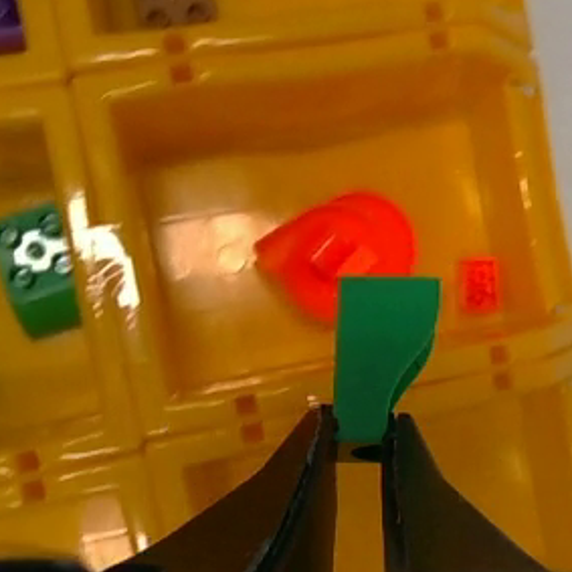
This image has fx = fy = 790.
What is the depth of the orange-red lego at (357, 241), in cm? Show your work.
True size ≈ 6.1 cm
Endpoints: (282, 288), (405, 212)
Size in pixels = √((405 - 282)² + (288 - 212)²) = 145 px
Distance from the camera = focal length × true size / size in pixels = 790 × 6.1 / 145 = 33.2 cm
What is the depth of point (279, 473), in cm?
10.9
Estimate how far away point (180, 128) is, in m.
0.290
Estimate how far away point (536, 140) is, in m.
0.320
